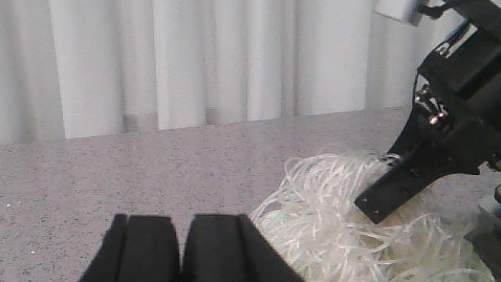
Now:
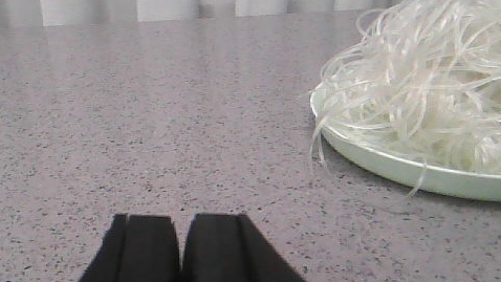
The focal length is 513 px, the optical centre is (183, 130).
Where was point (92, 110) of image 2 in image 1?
[23, 272]
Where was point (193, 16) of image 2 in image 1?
[119, 129]
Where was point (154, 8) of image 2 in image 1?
[81, 126]
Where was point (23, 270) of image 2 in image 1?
out of view
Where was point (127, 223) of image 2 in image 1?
on the gripper
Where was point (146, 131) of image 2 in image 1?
out of view
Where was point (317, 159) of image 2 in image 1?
out of view
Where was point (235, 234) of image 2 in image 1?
on the gripper
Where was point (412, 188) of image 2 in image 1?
out of view
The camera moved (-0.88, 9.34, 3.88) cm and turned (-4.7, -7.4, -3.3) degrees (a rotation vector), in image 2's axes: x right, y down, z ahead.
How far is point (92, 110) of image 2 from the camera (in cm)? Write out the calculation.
Same point in image 1: (23, 272)
Lens distortion: small
Without the rotation = (23, 272) rotated by (4.7, 7.4, 3.3) degrees = (89, 217)
Shift in y = 217 − 110 = 107 px
Pixels from centre = 217 − 130 = 87 px
Depth = (focal length × move down − pixels from centre × move ahead) ÷ shift = (513 × 9.34 − 87 × 3.88) ÷ 107 = (4791.42 − 337.56) ÷ 107 = 4453.86 ÷ 107 = 41.6 cm
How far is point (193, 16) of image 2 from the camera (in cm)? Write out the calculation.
Same point in image 1: (119, 129)
Lens distortion: small
Without the rotation = (119, 129) rotated by (4.7, 7.4, 3.3) degrees = (187, 85)
Shift in y = 85 − 16 = 69 px
Pixels from centre = 85 − 130 = -45 px
Depth = (focal length × move down − pixels from centre × move ahead) ÷ shift = (513 × 9.34 − (-45) × 3.88) ÷ 69 = (4791.42 − (-174.6)) ÷ 69 = 4966.02 ÷ 69 = 72.0 cm
